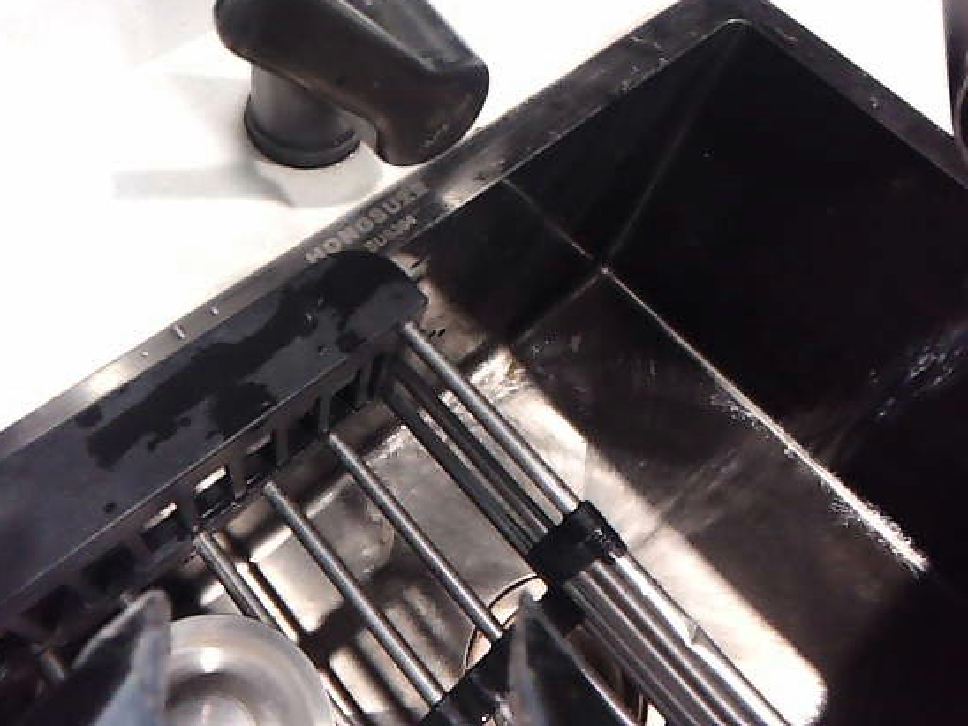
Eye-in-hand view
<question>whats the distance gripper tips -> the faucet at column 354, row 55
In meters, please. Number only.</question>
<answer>0.140</answer>
